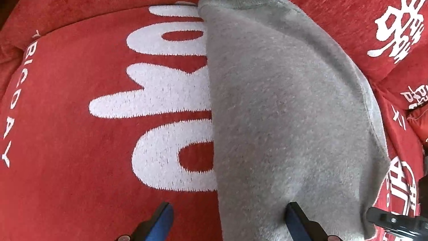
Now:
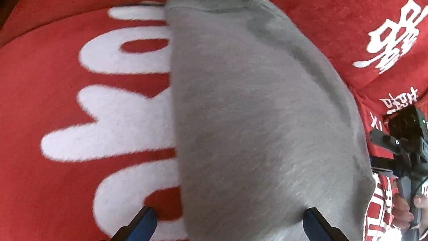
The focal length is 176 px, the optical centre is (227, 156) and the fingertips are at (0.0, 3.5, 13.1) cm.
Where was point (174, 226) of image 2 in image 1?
[205, 177]
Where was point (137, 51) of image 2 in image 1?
[176, 39]
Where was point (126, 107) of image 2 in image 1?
[168, 79]
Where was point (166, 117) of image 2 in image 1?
[203, 88]
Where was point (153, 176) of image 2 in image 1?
[190, 132]
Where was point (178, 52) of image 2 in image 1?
[211, 41]
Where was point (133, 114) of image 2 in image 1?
[175, 84]
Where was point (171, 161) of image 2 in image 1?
[207, 121]
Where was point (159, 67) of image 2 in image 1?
[196, 51]
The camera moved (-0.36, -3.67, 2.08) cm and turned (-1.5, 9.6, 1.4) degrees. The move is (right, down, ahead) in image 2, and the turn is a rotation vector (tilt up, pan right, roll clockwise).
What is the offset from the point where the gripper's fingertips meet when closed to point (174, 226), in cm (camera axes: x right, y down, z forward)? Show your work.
Same point in image 1: (205, 177)
Lens distortion: too large to triangulate
Depth ~ 11.7 cm
Right of the camera ~ -3.9 cm
Down from the camera ~ 5.1 cm
Offset = (right, down, depth) - fingertips = (-3.9, 5.1, 11.7) - (0.0, 3.5, 13.1) = (-3.9, 1.6, -1.4) cm
Between the fingers? maybe
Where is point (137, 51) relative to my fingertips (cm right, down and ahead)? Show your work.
Same point in image 1: (176, 39)
Lens distortion: too large to triangulate
Depth ~ 11.3 cm
Right of the camera ~ -7.5 cm
Down from the camera ~ -8.7 cm
Offset = (right, down, depth) - fingertips = (-7.5, -8.7, 11.3) - (0.0, 3.5, 13.1) = (-7.5, -12.2, -1.8) cm
Between the fingers? no
